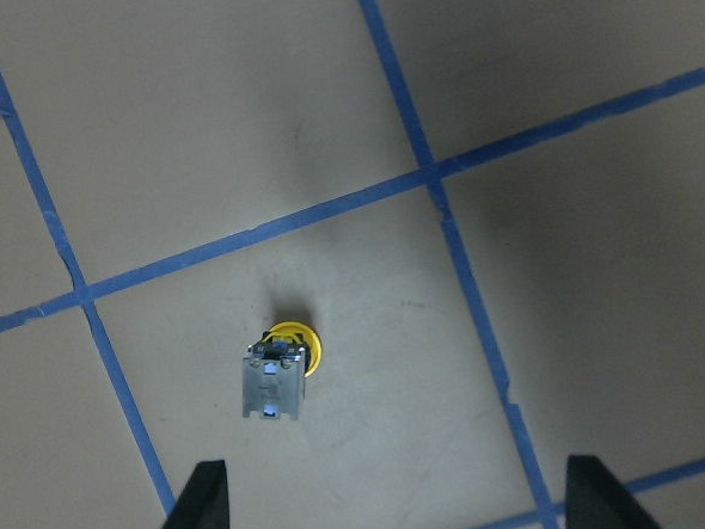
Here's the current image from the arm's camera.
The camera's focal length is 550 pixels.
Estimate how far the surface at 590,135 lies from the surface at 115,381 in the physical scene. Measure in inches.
Approx. 12.0 in.
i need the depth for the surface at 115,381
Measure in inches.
Approx. 12.7 in.
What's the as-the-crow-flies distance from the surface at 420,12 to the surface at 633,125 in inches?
Approx. 5.2 in.
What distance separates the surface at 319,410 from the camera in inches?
Approx. 12.7 in.
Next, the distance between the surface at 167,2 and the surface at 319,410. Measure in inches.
Approx. 9.6 in.
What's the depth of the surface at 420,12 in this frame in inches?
Approx. 11.9 in.
